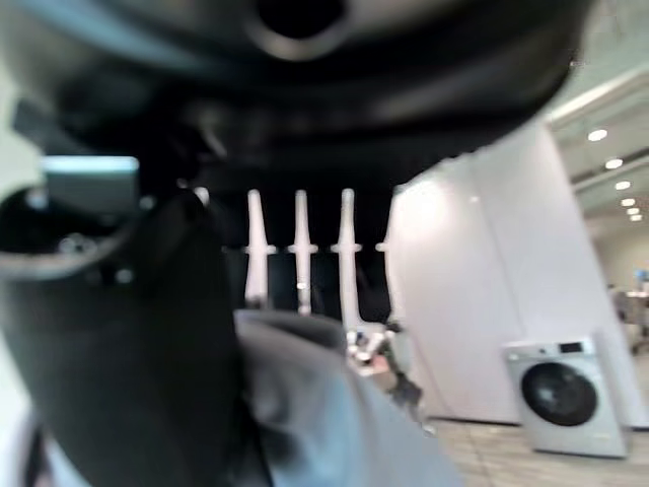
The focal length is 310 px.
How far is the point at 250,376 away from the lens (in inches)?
3.19

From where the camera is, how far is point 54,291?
4.9 cm

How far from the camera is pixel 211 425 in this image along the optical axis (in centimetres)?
7.1

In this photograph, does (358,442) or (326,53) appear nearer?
(326,53)

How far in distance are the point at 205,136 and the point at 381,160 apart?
36 millimetres

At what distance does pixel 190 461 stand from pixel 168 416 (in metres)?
0.015

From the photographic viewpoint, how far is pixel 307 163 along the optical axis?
0.068m

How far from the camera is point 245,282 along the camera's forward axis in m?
0.102

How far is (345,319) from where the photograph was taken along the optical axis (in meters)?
0.109

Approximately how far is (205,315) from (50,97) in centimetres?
4.7

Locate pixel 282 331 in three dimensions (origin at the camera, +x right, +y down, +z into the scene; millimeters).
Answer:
(-12, 23, 90)

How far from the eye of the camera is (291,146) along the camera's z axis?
2.41 inches

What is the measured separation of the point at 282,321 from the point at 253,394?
21 mm

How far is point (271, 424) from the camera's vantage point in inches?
3.20

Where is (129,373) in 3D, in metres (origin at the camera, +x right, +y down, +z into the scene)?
(-0.037, 0.023, 0.058)

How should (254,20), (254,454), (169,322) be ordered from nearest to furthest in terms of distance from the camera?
(254,20), (169,322), (254,454)

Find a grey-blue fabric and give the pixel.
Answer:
(325, 406)

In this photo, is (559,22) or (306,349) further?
(306,349)
